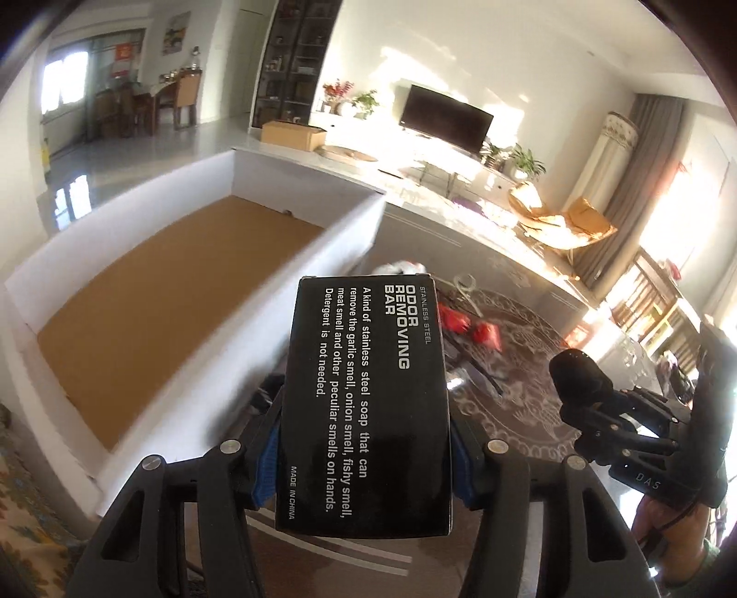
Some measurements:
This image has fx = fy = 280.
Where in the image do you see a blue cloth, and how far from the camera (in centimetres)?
can't see any blue cloth
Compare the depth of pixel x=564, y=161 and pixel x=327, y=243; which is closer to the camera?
pixel x=327, y=243
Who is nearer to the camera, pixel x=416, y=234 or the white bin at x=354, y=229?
the white bin at x=354, y=229
